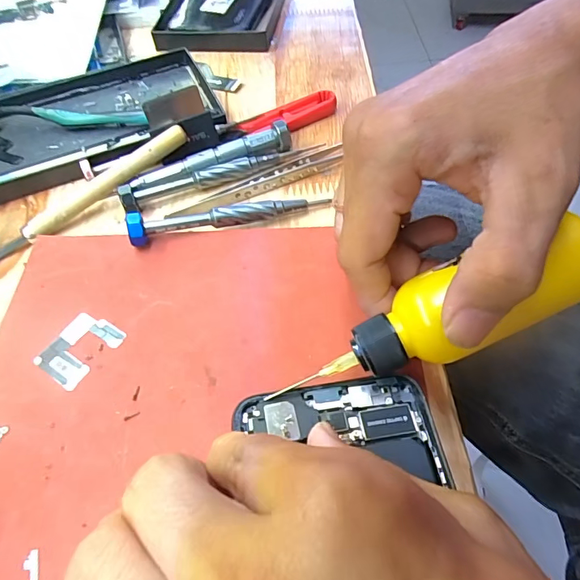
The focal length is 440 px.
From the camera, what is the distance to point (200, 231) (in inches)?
9.52

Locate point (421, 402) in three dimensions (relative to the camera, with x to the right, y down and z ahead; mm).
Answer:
(52, 45, 175)

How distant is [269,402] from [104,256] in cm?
12.3

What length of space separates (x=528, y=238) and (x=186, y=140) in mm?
206

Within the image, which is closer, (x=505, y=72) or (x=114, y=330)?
(x=505, y=72)

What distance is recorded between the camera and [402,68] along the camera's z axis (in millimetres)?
1595

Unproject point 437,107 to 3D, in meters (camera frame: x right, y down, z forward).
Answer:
(0.048, -0.060, 0.145)

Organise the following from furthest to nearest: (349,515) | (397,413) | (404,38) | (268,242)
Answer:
(404,38) → (268,242) → (397,413) → (349,515)

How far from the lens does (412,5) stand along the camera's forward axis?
67.65 inches

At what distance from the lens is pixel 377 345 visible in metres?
0.170

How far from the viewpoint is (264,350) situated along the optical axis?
19.9cm

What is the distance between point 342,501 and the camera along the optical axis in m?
0.076

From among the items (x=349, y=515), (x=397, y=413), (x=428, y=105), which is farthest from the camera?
(x=397, y=413)

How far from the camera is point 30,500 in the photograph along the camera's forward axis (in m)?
0.167

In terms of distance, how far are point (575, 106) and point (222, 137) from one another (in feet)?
0.676

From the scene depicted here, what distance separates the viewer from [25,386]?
19.4cm

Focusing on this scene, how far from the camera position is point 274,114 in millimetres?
297

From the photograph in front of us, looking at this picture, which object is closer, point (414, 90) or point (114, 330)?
point (414, 90)

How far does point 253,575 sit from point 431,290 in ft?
0.393

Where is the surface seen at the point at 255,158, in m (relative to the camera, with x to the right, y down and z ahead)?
(-0.021, -0.080, 0.270)

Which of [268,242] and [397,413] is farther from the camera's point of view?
[268,242]

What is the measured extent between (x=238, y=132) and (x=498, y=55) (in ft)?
0.581

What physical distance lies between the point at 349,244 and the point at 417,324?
0.040m
